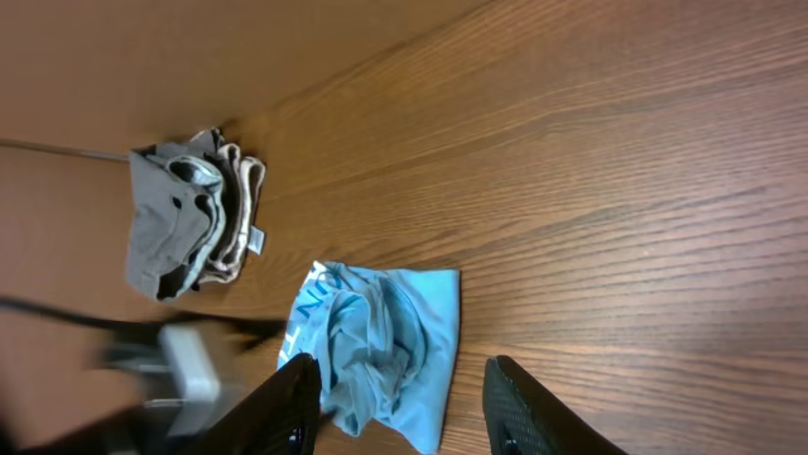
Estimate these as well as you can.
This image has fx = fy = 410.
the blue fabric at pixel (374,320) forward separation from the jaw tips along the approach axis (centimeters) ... 26.8
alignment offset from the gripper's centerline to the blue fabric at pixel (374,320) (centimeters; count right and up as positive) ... -2.8, -19.0
